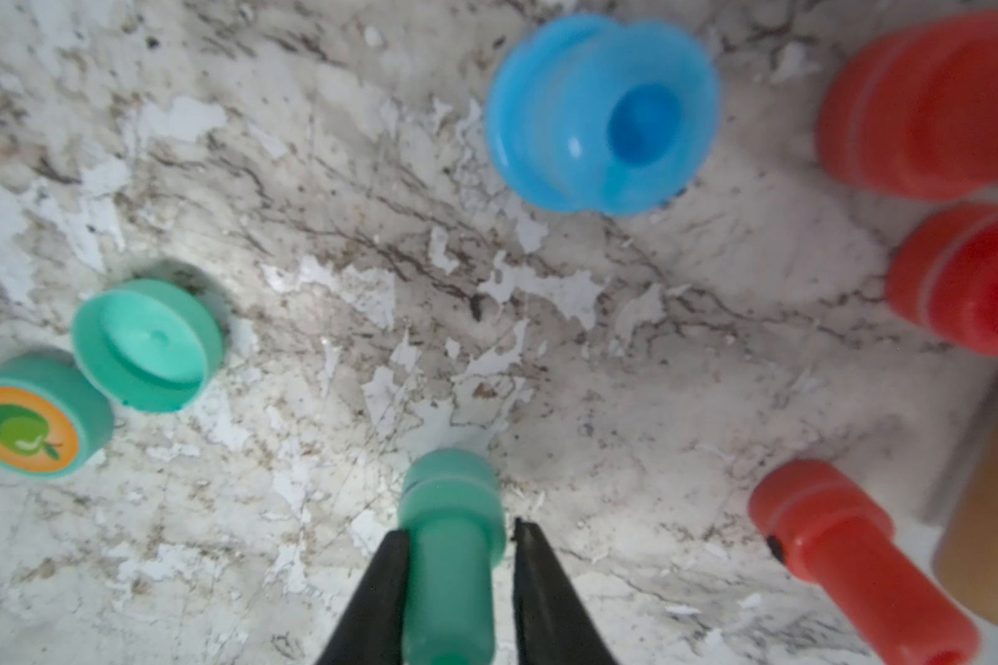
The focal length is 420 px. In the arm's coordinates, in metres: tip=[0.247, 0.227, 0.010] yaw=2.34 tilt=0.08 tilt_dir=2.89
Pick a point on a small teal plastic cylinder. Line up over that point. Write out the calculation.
Small teal plastic cylinder: pixel (462, 626)
Going straight down, the gripper lands at: (448, 488)
Offset right in the image: about 0.000 m
Offset up in the image: about 0.013 m (measured parallel to the ground, though from here the point appears below the landing spot)
Image right, in the arm's axes = (cos(yaw), sin(yaw)) = (cos(2.34), sin(2.34)) = (-0.696, 0.718)
Image up, in the arm's axes = (-sin(yaw), cos(yaw)) = (-0.718, -0.696)
Move = offset right * image right + offset up * image up = 0.000 * (-0.696, 0.718) + 0.013 * (-0.718, -0.696) = (-0.009, -0.009) m
New position = tip + move = (0.247, 0.227) + (-0.009, -0.009) = (0.238, 0.218) m
Distance to move = sqrt((-0.009)^2 + (-0.009)^2) = 0.013 m
Lined up before moving (within 0.02 m)? 0.013 < 0.02, so yes
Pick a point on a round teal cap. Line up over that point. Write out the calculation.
Round teal cap: pixel (147, 341)
Going straight down, the gripper lands at: (448, 488)
Offset right in the image: about -0.065 m
Offset up in the image: about 0.043 m
Image right, in the arm's axes = (cos(yaw), sin(yaw)) = (cos(2.34), sin(2.34)) = (-0.696, 0.718)
Image up, in the arm's axes = (-sin(yaw), cos(yaw)) = (-0.718, -0.696)
Move = offset right * image right + offset up * image up = -0.065 * (-0.696, 0.718) + 0.043 * (-0.718, -0.696) = (0.014, -0.077) m
New position = tip + move = (0.247, 0.227) + (0.014, -0.077) = (0.261, 0.150) m
Distance to move = sqrt(0.014^2 + (-0.077)^2) = 0.078 m
Lined up before moving (within 0.02 m)? 0.078 >= 0.02, so no
